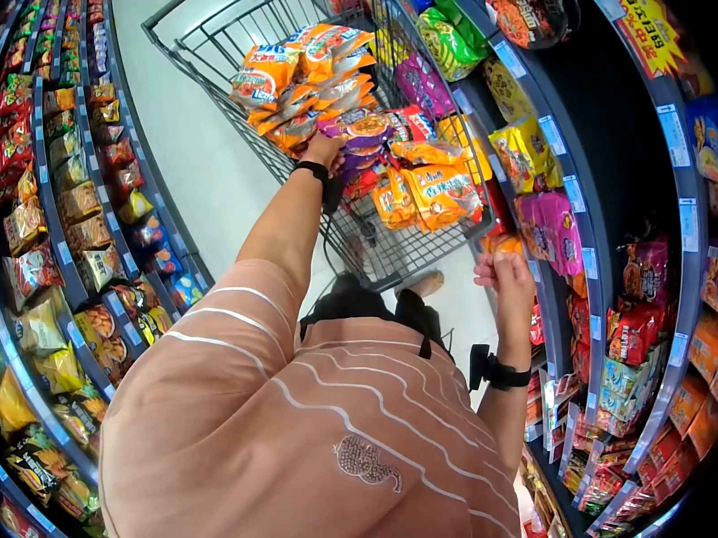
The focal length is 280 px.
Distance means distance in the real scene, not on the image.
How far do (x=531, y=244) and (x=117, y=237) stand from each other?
1456mm

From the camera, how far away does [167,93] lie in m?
0.93

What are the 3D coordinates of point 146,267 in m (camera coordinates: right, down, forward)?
(-0.976, -0.005, 0.998)

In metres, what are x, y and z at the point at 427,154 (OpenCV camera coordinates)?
(0.148, -0.238, 0.532)

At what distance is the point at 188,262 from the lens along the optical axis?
3.786 ft

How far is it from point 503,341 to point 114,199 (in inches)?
59.70

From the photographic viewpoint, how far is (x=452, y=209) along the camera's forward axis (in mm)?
558

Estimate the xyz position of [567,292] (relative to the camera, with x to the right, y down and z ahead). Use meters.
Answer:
(0.774, 0.086, 0.802)

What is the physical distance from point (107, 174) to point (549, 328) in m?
2.01

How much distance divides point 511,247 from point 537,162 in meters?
0.33

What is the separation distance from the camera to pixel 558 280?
0.79 m

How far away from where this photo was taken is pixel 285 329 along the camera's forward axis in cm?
22.5

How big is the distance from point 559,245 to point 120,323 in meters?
1.32

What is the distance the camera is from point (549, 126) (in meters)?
0.40

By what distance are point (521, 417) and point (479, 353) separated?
4.96 inches

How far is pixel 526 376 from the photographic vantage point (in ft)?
1.06

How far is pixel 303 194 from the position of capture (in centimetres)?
37.6

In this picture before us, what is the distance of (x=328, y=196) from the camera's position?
18.21 inches
